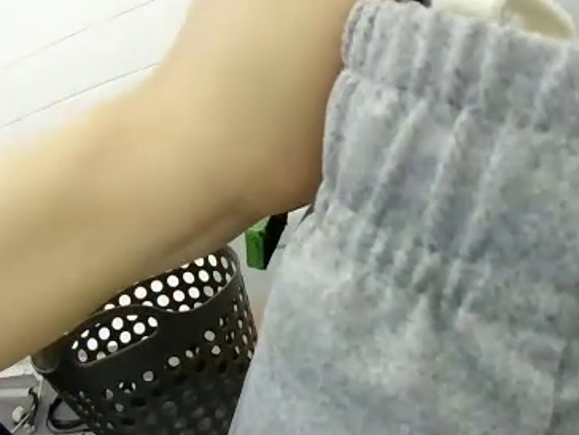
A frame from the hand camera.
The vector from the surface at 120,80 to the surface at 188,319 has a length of 1.4 m.
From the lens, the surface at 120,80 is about 1.7 m away.
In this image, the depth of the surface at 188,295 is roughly 0.7 m.
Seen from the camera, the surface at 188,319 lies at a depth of 0.5 m.
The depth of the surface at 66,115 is 1.8 m.
